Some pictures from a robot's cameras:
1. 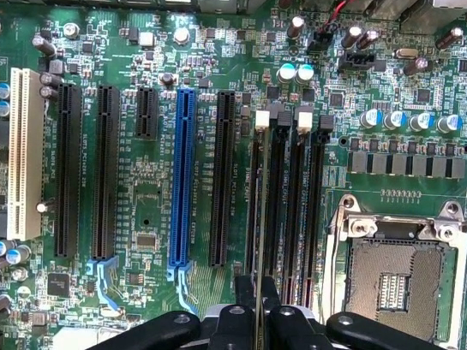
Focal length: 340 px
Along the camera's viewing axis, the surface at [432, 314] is 7.1 in out.
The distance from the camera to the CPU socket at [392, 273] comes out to 7.1 in.
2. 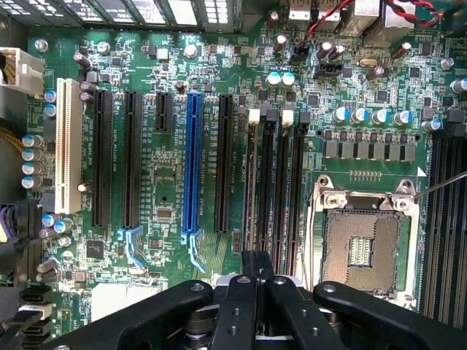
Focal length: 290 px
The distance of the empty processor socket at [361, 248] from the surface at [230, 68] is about 5.9 in.
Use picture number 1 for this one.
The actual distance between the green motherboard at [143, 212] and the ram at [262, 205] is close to 2.5 in.
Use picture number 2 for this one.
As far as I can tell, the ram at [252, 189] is 7.6 in from the camera.
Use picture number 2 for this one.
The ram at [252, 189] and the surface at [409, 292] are 5.1 in apart.
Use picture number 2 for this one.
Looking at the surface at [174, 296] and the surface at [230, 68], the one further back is the surface at [230, 68].
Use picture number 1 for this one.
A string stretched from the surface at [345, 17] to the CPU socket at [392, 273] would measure 5.4 in.
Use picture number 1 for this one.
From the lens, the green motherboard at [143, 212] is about 7.1 in away.
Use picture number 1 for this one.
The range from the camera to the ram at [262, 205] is 7.0 in.
